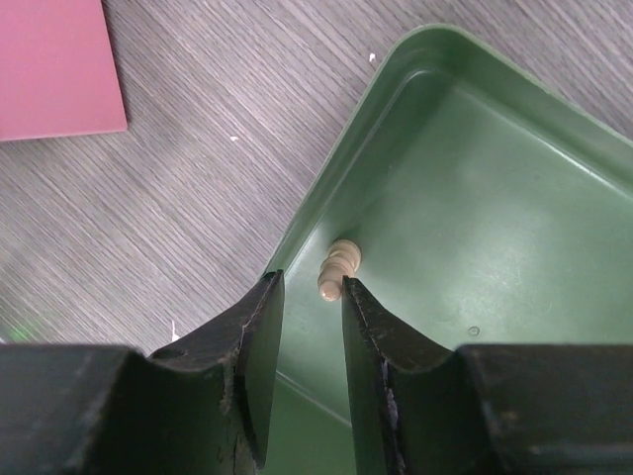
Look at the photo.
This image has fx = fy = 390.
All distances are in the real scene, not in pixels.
**How far does point <181, 342> sit from point <275, 52>? Reply in plain English.**
Measured in 3D, the distance from point <275, 52> to point <181, 342> is 13.5 centimetres.

**hey which is further back, point <181, 342> or point <500, 153>
Reply in plain English.**
Of the two, point <181, 342> and point <500, 153>, the farther is point <500, 153>.

**What's the z-distance of point <226, 362> from the camera? Reply in plain English.**
Point <226, 362> sits 6.5 centimetres from the camera.

**What is the depth value of point <576, 240>? Reply in plain English.**
From the viewpoint of this photo, point <576, 240> is 16.4 centimetres away.

